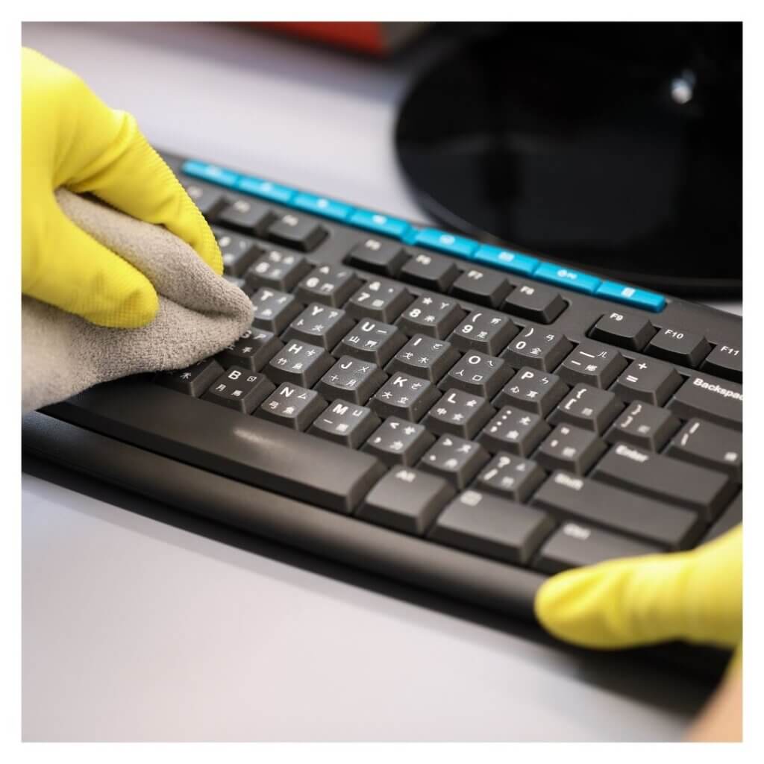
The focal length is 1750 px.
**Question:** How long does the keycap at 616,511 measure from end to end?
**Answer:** 53 millimetres

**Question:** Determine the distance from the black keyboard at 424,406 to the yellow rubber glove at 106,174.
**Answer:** 135 millimetres

